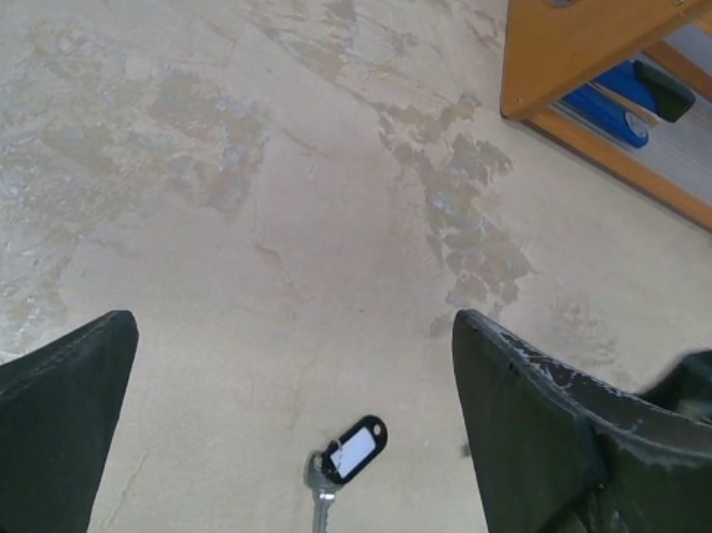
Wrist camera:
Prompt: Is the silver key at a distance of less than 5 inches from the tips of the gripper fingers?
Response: No.

